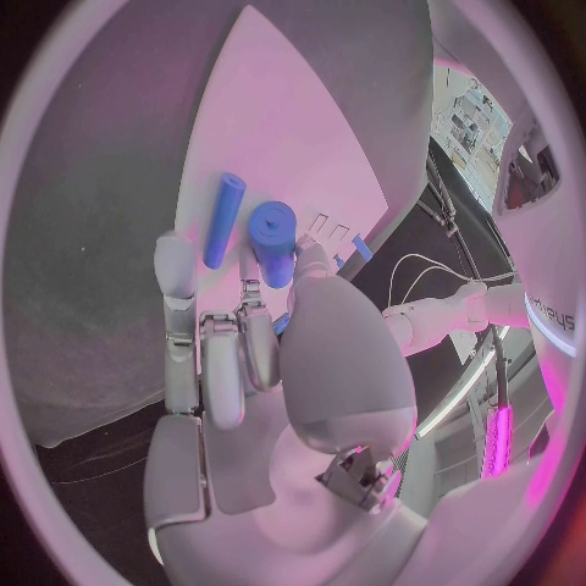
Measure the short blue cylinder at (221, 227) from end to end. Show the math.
Actual span: about 4.8 cm
Endpoints: (212, 267), (235, 175)
Apparent span = sqrt((235 - 212)^2 + (267 - 175)^2) = 95 px
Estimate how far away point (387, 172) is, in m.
0.195
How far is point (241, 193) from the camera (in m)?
0.077
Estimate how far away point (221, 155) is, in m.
0.068
